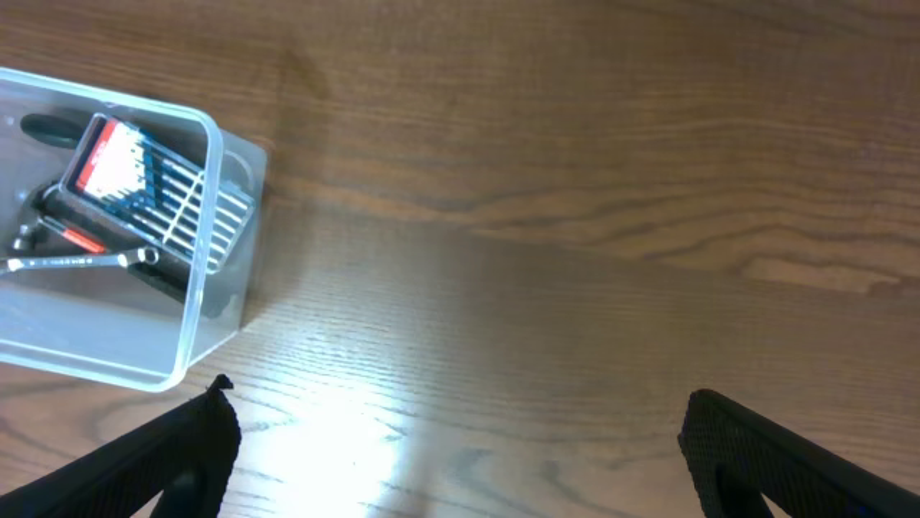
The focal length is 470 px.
Prompt: Estimate how much forward motion is left before the fingertips draw even with the container at pixel (94, 325). Use millimetres.
Response: 267 millimetres

Prompt: Estimate how much forward motion is left before the fingertips draw even with the silver wrench at pixel (141, 256). Use millimetres.
Response: 271 millimetres

Prompt: left or right of the gripper, the container at pixel (94, 325)?
Response: left

Prompt: Which way should I jog the tool to line it up with the silver wrench at pixel (141, 256), left or right?
Response: left

